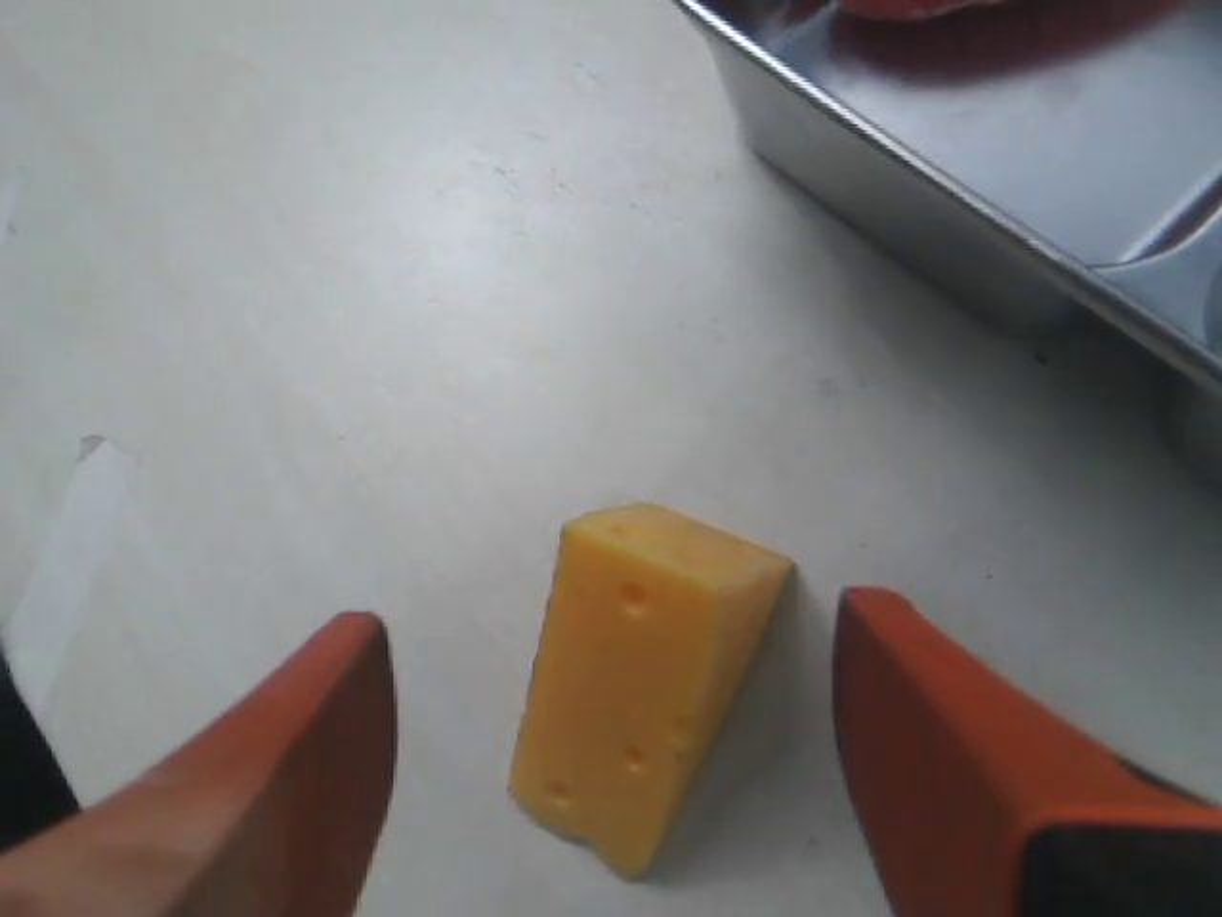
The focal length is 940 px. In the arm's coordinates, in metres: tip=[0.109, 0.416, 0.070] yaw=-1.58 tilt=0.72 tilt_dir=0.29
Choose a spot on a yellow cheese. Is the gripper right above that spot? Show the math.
Yellow cheese: pixel (640, 707)
Going straight down, the gripper lands at: (671, 696)
Gap right in the image ~ -0.006 m
Gap up in the image ~ -0.002 m
Image right, in the arm's axes = (cos(yaw), sin(yaw)) = (cos(-1.58), sin(-1.58)) = (-0.009, -1.000)
Image up, in the arm's axes = (-sin(yaw), cos(yaw)) = (1.000, -0.009)
Move = gap right * image right + gap up * image up = -0.006 * (-0.009, -1.000) + (-0.002) * (1.000, -0.009) = (-0.002, 0.006) m
Target = tip + move = (0.109, 0.416) + (-0.002, 0.006) = (0.107, 0.422) m
Length of the move = sqrt((-0.002)**2 + 0.006**2) = 0.006 m
Lined up (within 0.02 m)? 0.006 < 0.02, so yes
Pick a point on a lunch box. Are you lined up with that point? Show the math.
Lunch box: pixel (917, 182)
Going straight down, the gripper lands at: (671, 696)
Gap right in the image ~ 0.045 m
Gap up in the image ~ 0.082 m
Image right, in the arm's axes = (cos(yaw), sin(yaw)) = (cos(-1.58), sin(-1.58)) = (-0.009, -1.000)
Image up, in the arm's axes = (-sin(yaw), cos(yaw)) = (1.000, -0.009)
Move = gap right * image right + gap up * image up = 0.045 * (-0.009, -1.000) + 0.082 * (1.000, -0.009) = (0.082, -0.046) m
Target = tip + move = (0.109, 0.416) + (0.082, -0.046) = (0.191, 0.370) m
Length of the move = sqrt(0.082**2 + (-0.046)**2) = 0.094 m
Lined up (within 0.02 m)? 0.094 >= 0.02, so no
